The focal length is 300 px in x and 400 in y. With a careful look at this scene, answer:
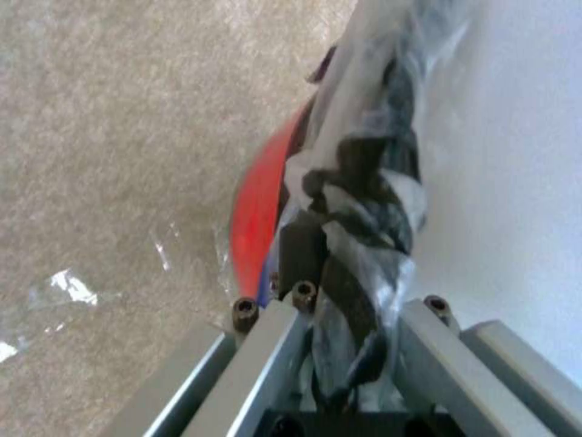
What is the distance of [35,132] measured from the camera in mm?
320

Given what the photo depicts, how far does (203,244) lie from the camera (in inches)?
15.50

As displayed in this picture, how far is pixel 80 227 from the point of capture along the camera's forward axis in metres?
0.329

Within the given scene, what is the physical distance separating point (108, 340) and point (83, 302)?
0.043m

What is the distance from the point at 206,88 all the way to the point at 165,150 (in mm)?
90

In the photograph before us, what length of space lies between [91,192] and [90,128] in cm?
5.8

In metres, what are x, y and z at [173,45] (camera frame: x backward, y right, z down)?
(-0.404, -0.160, -0.179)

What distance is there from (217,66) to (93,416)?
1.202 ft

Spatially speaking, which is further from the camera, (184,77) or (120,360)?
(184,77)

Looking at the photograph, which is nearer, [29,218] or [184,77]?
[29,218]

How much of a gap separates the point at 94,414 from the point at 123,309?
9.1 centimetres

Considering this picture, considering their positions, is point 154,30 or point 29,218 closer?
point 29,218

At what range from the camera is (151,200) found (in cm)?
36.5

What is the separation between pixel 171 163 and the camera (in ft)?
1.246

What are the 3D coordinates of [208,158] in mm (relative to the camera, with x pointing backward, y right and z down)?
(-403, -110, -62)

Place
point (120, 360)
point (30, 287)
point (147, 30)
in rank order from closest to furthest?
point (30, 287) < point (120, 360) < point (147, 30)

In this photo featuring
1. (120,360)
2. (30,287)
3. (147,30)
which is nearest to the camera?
(30,287)

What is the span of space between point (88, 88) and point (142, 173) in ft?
0.315

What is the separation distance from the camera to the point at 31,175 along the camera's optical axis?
314 millimetres

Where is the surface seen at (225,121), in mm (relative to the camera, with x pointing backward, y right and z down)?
(-421, -91, -105)

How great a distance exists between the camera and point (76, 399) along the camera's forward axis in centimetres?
32.4

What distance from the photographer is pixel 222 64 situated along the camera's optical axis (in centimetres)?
43.2

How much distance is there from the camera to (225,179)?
0.413 meters
